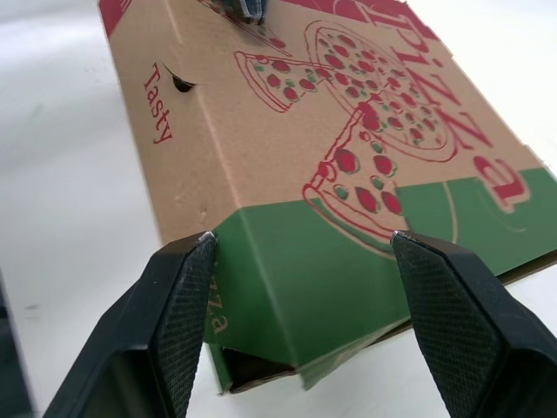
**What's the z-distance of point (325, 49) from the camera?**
approximately 17.4 cm

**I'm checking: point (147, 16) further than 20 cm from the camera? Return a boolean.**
false

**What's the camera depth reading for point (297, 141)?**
approximately 12.7 cm

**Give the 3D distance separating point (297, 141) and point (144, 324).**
approximately 8.7 cm

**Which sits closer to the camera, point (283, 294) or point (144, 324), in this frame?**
point (144, 324)

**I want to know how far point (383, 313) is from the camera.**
approximately 10.2 cm

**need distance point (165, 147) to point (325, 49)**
approximately 9.7 cm

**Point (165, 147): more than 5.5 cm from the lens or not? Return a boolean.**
true

